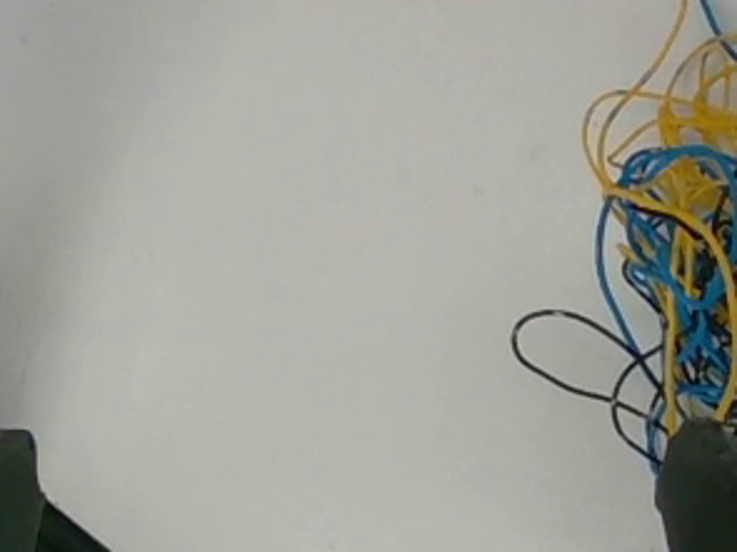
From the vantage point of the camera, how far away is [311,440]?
0.43 meters

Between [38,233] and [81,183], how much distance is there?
0.147ft

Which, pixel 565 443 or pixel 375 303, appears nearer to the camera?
pixel 565 443

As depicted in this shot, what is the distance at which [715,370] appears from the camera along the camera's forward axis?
305mm

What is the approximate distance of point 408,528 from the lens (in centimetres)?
39.2

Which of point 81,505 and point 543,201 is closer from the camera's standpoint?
point 543,201

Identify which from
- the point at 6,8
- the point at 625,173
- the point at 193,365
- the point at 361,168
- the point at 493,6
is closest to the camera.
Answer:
the point at 625,173

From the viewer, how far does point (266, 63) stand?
18.37 inches

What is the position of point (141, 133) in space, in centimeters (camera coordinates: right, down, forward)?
(-11.0, -6.8, 52.1)

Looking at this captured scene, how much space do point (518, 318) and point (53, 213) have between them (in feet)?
0.97

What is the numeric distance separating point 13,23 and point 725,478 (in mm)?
563

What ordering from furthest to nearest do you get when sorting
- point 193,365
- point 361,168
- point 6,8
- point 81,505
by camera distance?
point 6,8, point 81,505, point 193,365, point 361,168

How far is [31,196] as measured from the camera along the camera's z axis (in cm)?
58.0

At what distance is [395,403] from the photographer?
401 millimetres

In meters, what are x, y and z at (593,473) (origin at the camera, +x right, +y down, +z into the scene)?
(0.072, 0.064, 0.345)

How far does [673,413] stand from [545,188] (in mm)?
100

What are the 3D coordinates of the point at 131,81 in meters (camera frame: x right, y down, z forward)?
(-0.116, -0.095, 0.529)

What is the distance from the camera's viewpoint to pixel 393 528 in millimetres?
396

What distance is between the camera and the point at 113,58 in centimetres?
54.1

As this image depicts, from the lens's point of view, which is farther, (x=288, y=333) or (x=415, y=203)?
(x=288, y=333)

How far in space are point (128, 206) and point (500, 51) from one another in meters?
0.22

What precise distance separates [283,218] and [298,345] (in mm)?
54

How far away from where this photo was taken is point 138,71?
52.5cm
